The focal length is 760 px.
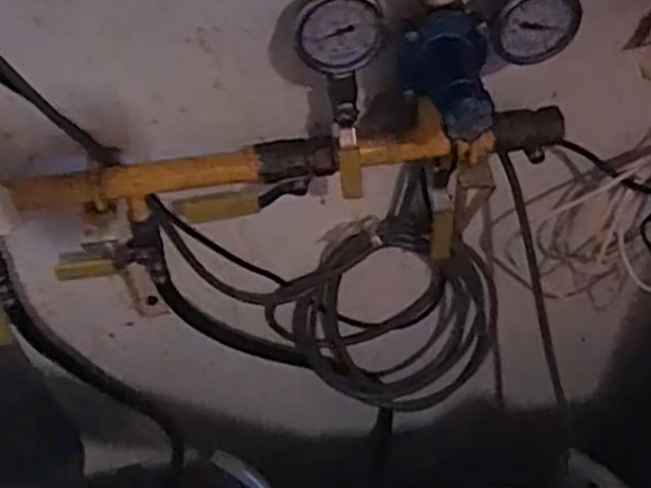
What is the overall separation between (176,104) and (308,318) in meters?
0.320

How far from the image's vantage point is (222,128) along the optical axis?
0.659 meters

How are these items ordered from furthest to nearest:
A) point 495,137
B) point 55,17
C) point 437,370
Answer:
point 437,370 > point 495,137 > point 55,17

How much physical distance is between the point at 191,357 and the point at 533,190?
1.417 feet

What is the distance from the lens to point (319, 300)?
2.800 ft

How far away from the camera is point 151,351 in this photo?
889mm

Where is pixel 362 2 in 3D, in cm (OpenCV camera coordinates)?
(2.6, -16.8, 52.2)

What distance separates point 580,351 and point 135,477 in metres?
0.649

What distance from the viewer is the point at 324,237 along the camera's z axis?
78.7cm

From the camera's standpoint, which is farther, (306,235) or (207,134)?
(306,235)

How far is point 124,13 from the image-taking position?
22.47 inches

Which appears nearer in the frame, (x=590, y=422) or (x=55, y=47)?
(x=55, y=47)

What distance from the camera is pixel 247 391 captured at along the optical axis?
3.076 ft

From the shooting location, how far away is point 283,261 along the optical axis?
0.804 meters

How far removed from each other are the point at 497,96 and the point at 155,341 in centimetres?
46.6

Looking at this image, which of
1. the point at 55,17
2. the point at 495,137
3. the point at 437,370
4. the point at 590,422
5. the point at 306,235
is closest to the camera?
the point at 55,17

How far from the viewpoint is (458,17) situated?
53.8cm

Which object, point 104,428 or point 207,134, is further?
point 104,428

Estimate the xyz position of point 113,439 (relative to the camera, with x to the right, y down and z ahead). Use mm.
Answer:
(-276, 253, 1007)

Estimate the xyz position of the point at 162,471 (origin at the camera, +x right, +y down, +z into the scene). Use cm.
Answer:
(-23.3, 32.5, 111.1)

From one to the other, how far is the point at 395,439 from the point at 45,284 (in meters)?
0.608

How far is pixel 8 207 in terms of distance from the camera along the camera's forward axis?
0.549 metres

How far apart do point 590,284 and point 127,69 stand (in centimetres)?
61.8
